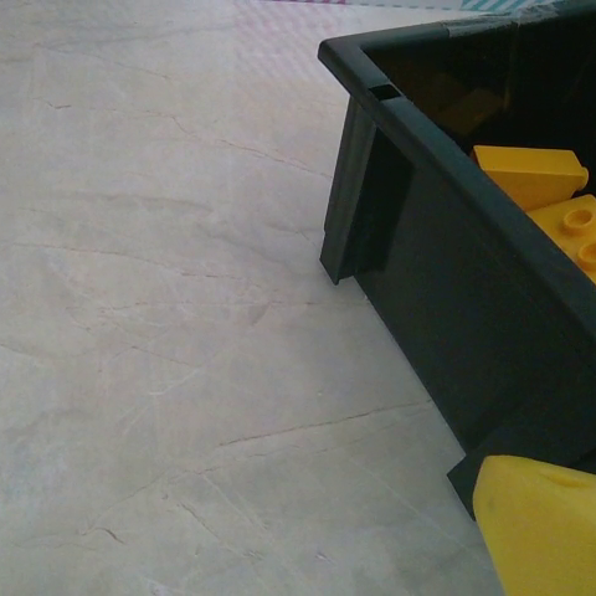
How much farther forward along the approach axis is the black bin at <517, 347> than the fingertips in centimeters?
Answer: ~2.6 cm
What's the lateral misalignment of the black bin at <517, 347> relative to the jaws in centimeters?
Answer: right 6.5 cm
